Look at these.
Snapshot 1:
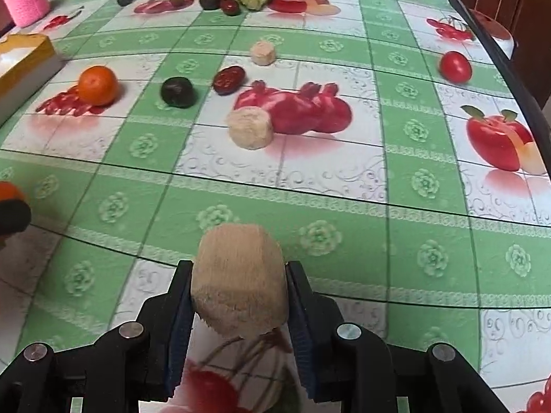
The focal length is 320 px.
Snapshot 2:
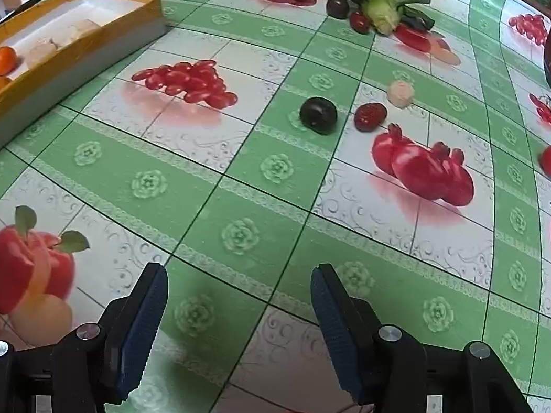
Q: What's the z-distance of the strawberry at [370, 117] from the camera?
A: 21.3 cm
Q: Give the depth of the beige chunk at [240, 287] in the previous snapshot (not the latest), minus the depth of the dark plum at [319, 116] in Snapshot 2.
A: -10.7 cm
